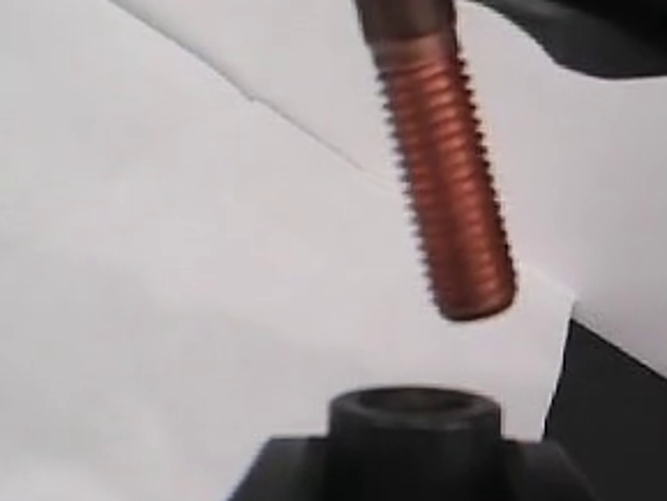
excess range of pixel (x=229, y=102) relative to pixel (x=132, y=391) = 22.1 cm.
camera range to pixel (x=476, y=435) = 10.6 cm.
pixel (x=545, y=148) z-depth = 68.7 cm.
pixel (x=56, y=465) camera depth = 46.4 cm.
